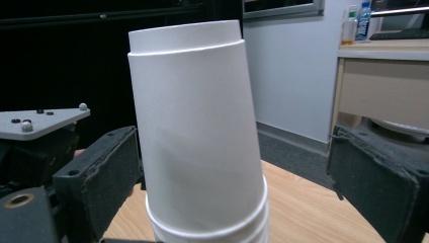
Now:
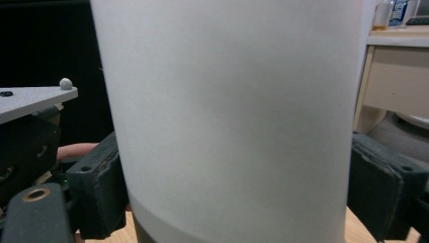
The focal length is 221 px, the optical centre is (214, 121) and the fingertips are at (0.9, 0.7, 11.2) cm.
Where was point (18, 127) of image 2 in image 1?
[55, 133]
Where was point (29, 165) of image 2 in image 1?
[62, 157]
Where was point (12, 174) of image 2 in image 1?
[55, 161]
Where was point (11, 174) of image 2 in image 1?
[54, 161]
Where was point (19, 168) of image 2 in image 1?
[58, 158]
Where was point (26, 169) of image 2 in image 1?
[61, 160]
